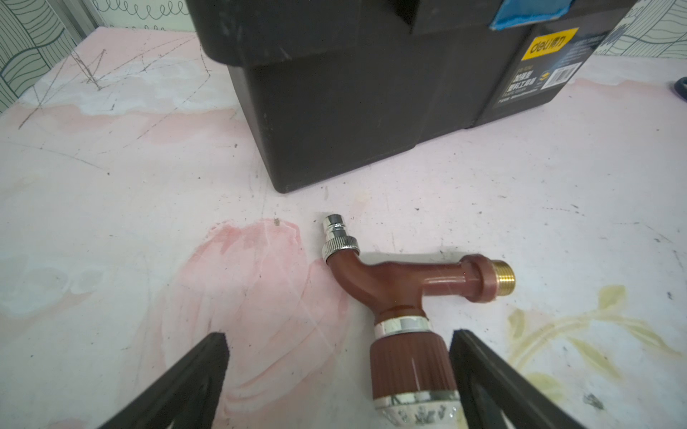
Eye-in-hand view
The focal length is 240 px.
Camera-to-brown hose fitting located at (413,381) range? Use a full sentence.
The camera is separated from the brown hose fitting by 9.9 centimetres.
Am I to the right of the brown hose fitting, meaning I should slide left?
no
